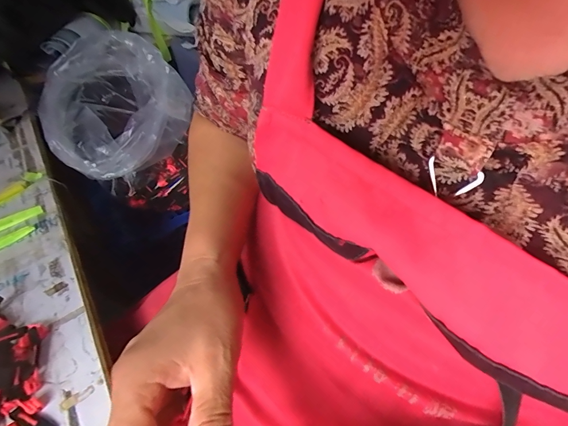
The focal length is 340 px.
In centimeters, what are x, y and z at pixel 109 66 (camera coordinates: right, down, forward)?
(-34.1, -28.6, 67.3)

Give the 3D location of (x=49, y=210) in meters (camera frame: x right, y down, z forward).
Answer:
(-0.348, -0.003, 0.512)

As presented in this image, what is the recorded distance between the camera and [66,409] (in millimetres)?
309

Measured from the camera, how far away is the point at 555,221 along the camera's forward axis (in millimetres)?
140

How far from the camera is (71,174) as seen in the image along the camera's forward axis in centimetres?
58.6

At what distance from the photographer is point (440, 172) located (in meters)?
0.165

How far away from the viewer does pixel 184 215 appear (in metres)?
0.738

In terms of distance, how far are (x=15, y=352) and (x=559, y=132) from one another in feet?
1.507

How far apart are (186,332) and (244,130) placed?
20.7cm

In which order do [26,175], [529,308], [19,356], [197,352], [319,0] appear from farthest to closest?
1. [26,175]
2. [19,356]
3. [197,352]
4. [319,0]
5. [529,308]

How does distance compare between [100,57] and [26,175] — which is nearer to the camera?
[26,175]

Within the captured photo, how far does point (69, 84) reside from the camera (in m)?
0.636

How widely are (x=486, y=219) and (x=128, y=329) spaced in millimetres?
408

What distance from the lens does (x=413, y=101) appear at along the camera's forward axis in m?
0.165

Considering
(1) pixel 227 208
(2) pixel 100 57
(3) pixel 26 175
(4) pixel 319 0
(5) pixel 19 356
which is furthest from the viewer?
(2) pixel 100 57

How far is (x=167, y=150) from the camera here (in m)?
0.655

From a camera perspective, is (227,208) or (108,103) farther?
(108,103)

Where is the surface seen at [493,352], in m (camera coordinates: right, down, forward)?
(0.090, 0.060, 0.149)

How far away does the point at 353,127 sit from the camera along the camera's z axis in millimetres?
179

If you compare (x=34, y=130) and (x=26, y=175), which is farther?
(x=34, y=130)

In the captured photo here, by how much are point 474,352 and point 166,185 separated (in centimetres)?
62.2

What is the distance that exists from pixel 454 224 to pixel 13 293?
47.8cm

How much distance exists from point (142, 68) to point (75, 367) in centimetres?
46.6
